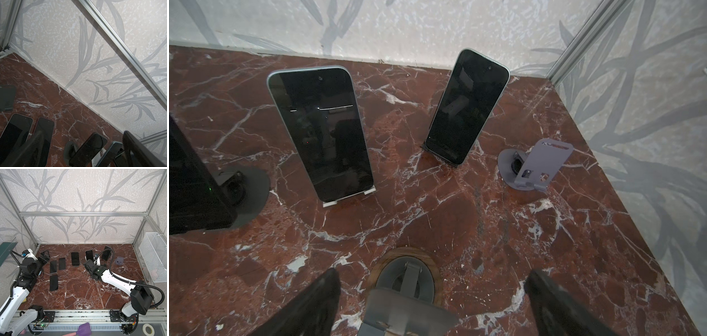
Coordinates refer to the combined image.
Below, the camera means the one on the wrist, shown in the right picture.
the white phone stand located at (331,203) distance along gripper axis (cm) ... 14.2
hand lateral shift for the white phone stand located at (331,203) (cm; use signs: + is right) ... -12.7
